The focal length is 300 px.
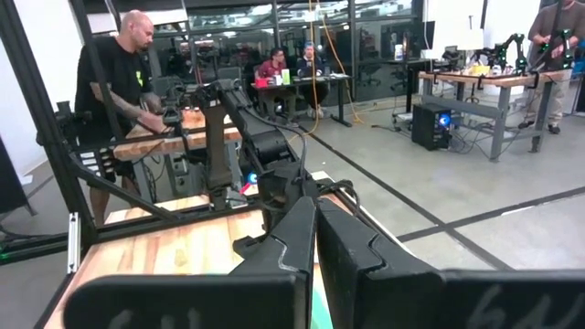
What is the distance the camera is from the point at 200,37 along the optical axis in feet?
14.735

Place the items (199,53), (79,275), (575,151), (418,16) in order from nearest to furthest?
(79,275) < (575,151) < (199,53) < (418,16)

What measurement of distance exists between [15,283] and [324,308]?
100.20 inches

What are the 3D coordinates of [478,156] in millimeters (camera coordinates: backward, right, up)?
(-3263, 2072, 66)

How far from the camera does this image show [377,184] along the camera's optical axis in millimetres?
2892

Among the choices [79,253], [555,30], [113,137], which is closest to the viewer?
[79,253]

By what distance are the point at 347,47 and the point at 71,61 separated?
12.699 feet

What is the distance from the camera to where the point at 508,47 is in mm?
3064

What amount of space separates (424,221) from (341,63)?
332.4cm

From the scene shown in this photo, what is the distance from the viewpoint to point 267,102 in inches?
185.30

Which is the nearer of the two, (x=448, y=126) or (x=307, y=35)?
(x=448, y=126)

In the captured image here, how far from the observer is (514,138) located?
3.111m

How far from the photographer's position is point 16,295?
1.944 meters

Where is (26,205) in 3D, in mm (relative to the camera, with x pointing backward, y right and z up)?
(-3061, -2735, -442)

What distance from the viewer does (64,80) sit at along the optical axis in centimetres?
357.8

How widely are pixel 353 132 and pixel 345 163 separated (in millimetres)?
1227

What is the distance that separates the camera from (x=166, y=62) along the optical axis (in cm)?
428.4

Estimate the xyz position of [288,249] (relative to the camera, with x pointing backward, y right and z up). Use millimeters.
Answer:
(-68, -1, -20)

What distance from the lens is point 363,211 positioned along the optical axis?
32.96 inches

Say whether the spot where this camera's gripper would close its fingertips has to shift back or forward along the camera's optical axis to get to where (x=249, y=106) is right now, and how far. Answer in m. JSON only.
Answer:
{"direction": "forward", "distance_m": 0.489}

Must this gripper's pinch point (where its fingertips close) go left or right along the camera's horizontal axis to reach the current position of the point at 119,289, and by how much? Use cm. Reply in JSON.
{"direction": "left", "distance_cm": 3.0}

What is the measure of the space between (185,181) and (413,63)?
10.426ft

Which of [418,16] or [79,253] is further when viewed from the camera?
[418,16]

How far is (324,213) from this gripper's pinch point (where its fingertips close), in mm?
18

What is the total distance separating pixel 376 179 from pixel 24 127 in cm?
407.6

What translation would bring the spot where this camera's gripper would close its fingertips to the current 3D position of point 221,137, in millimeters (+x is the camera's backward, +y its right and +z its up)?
(-666, -190, 84)

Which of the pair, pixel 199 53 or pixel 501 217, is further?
pixel 199 53
